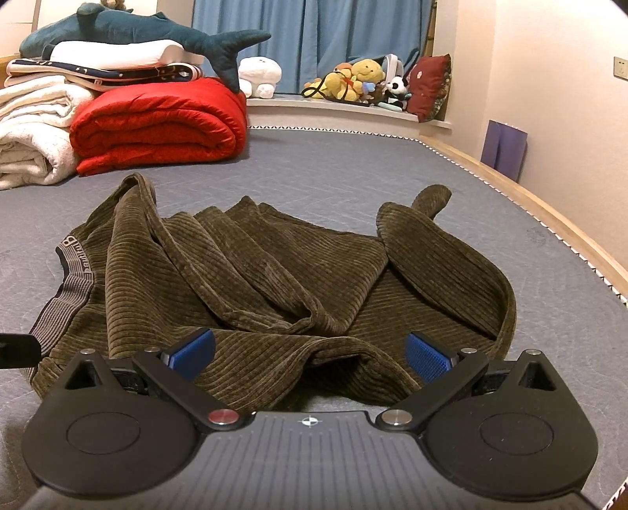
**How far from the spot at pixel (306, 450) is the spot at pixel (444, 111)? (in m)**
about 1.63 m

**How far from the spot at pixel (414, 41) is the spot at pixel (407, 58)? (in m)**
about 0.16 m

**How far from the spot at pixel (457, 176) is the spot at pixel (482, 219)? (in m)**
about 0.36 m

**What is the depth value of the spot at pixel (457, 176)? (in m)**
about 0.92 m

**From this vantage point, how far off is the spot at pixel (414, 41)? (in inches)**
about 60 in

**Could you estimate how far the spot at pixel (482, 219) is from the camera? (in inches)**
about 25 in

